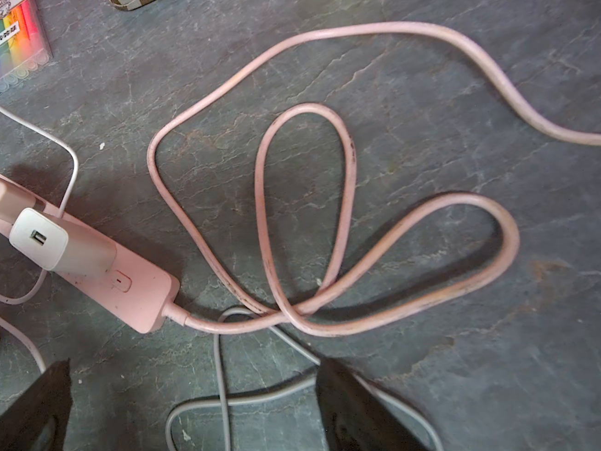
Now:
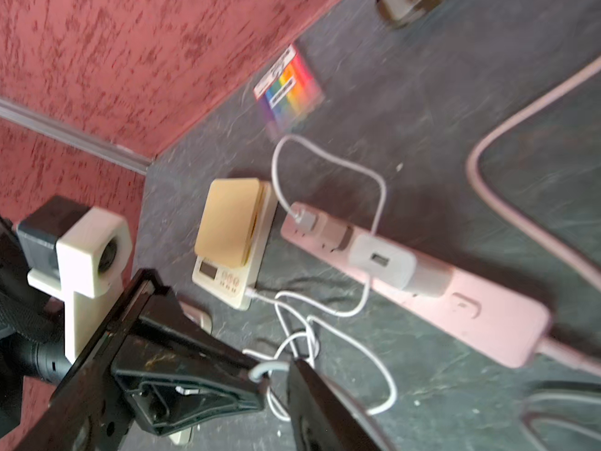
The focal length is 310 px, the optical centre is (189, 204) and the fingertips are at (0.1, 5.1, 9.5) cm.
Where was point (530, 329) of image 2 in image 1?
[160, 297]
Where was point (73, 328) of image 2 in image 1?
out of view
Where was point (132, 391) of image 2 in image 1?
out of view
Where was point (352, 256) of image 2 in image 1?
[13, 235]
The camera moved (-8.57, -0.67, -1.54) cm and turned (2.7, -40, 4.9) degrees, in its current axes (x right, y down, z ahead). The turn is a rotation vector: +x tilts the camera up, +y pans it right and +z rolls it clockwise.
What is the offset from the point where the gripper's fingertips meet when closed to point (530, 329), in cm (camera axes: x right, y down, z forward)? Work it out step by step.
Same point in image 1: (160, 297)
Lens distortion: small
Corrected for the turn = (160, 297) rotated by (-2.7, 40, -4.9) degrees = (417, 328)
Parallax in x = 417 − 530 = -113 px
Pixels from centre = 417 − 189 = 228 px
Depth = (focal length × move right − pixels from centre × move ahead) ÷ parallax = (310 × (-8.57) − 228 × (-1.54)) ÷ (-113) = (-2656.7 − (-351.12)) ÷ (-113) = -2305.58 ÷ (-113) = 20.4 cm
Right of the camera ≈ 22.6 cm
Down from the camera ≈ 7.8 cm
From the fingertips = (right, down, depth) − fingertips = (22.6, 7.8, 20.4) − (0.1, 5.1, 9.5) = (22.5, 2.7, 10.9) cm
Between the fingers? no
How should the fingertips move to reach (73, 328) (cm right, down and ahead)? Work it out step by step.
Same point in image 1: out of view, so can't triangulate
Depth by eye ≈ 17.0 cm
Right of the camera ≈ -6.4 cm
Down from the camera ≈ 6.4 cm
From the fingertips = (right, down, depth) − fingertips = (-6.4, 6.4, 17.0) − (0.1, 5.1, 9.5) = (-6.5, 1.3, 7.5) cm
Between the fingers? no
